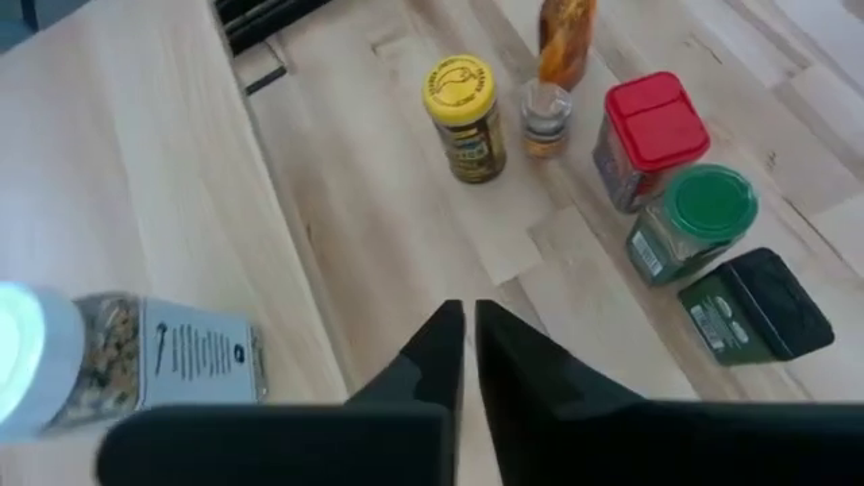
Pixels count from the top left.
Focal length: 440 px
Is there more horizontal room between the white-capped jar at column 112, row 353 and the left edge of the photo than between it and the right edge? No
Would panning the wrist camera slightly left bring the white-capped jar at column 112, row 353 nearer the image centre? Yes
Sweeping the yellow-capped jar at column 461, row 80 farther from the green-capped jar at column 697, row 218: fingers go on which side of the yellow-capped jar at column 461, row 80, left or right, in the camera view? Right
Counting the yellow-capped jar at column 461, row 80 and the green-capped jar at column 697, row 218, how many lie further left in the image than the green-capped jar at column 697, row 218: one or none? One
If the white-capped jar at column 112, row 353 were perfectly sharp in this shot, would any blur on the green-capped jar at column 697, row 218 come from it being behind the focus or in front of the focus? Behind the focus
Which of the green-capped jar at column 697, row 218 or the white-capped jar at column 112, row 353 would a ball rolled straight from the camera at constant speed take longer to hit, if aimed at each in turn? The green-capped jar
